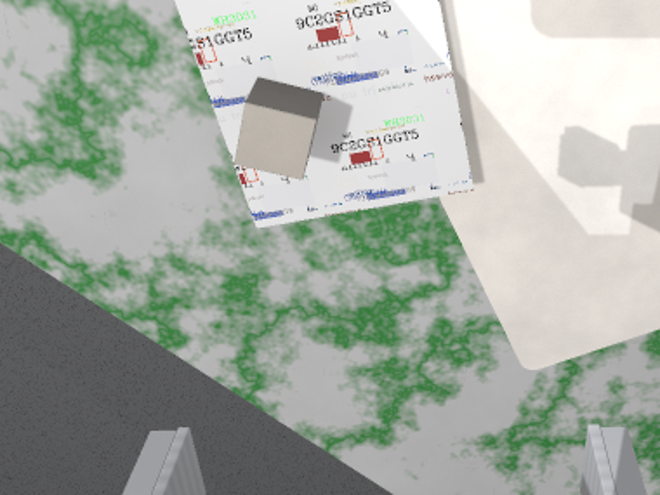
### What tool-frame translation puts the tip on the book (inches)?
left 1.8 inches, up 0.4 inches, forward 9.2 inches

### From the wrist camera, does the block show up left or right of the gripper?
left

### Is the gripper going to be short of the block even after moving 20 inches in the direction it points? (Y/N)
N

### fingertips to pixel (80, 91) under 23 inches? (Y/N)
Y

